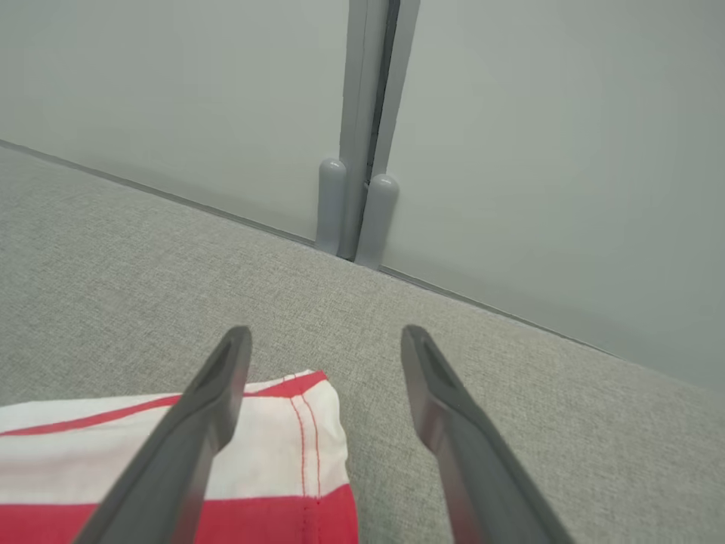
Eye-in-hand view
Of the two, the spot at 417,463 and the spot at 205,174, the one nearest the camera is the spot at 417,463.
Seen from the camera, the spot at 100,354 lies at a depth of 6.1 inches.
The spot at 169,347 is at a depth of 6.4 inches.
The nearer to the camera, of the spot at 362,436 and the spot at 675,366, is the spot at 362,436.
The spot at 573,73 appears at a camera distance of 13.8 inches.
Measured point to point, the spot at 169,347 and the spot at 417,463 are 4.8 inches apart.
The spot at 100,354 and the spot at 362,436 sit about 4.8 inches from each other.
